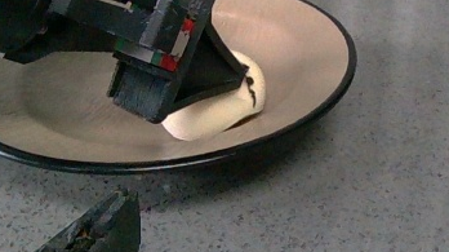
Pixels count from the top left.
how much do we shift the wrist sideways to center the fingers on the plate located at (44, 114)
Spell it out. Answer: One hundred forty-three millimetres to the left.
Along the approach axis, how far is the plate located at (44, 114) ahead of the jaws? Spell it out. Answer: One hundred fifty-three millimetres.
